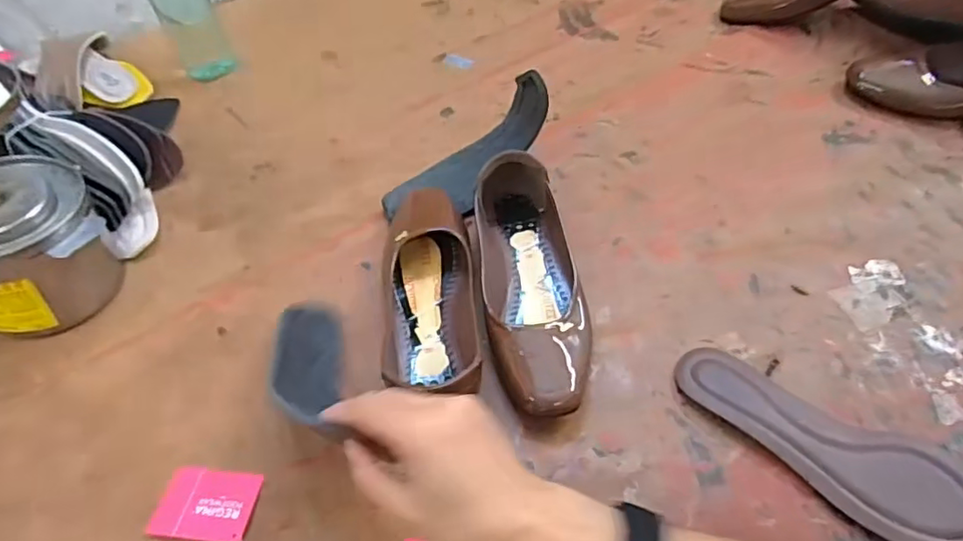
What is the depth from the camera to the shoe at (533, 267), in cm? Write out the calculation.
Opposite edges: (504, 151), (556, 415)
Actual size across the line of sight ≈ 24.0 cm
Size in pixels = √((556 - 504)² + (415 - 151)²) = 269 px
Focal length ≈ 580 px
Depth = focal length · actual size / size in pixels = 580 · 24.0 / 269 = 51.7 cm
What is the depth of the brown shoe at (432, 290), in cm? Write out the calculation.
Opposite edges: (432, 188), (432, 392)
Actual size across the line of sight ≈ 19.0 cm
Size in pixels = 392 - 188 = 204 px
Depth = focal length · actual size / size in pixels = 580 · 19.0 / 204 = 54.0 cm
